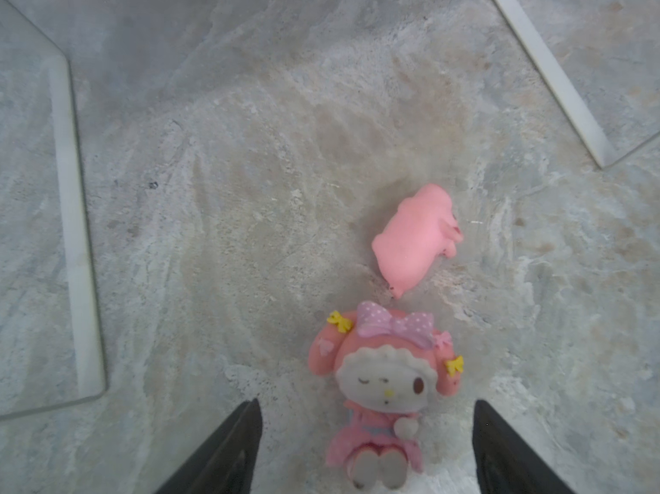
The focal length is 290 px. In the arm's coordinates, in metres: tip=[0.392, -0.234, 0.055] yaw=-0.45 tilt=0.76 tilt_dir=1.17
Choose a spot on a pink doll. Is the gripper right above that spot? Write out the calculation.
Pink doll: pixel (382, 385)
Where the gripper would land: (366, 407)
Error right in the picture ≈ 0.006 m
Error up in the picture ≈ 0.008 m
Picture right, in the arm's axes = (cos(yaw), sin(yaw)) = (cos(-0.45), sin(-0.45)) = (0.900, -0.435)
Picture up, in the arm's axes = (-sin(yaw), cos(yaw)) = (0.435, 0.900)
Move = error right × picture right + error up × picture up = 0.006 × (0.900, -0.435) + 0.008 × (0.435, 0.900) = (0.009, 0.005) m
Goal = tip + move = (0.392, -0.234) + (0.009, 0.005) = (0.401, -0.229) m
Distance to move = √(0.009² + 0.005²) = 0.010 m
Lined up (within 0.02 m)? 0.010 < 0.02, so yes
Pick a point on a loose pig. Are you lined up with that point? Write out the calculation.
Loose pig: pixel (419, 236)
Where the gripper would land: (366, 407)
Error right in the picture ≈ 0.023 m
Error up in the picture ≈ 0.060 m
Picture right, in the arm's axes = (cos(yaw), sin(yaw)) = (cos(-0.45), sin(-0.45)) = (0.900, -0.435)
Picture up, in the arm's axes = (-sin(yaw), cos(yaw)) = (0.435, 0.900)
Move = error right × picture right + error up × picture up = 0.023 × (0.900, -0.435) + 0.060 × (0.435, 0.900) = (0.047, 0.044) m
Goal = tip + move = (0.392, -0.234) + (0.047, 0.044) = (0.439, -0.190) m
Distance to move = √(0.047² + 0.044²) = 0.064 m
Lined up (within 0.02 m)? 0.064 ≥ 0.02, so no
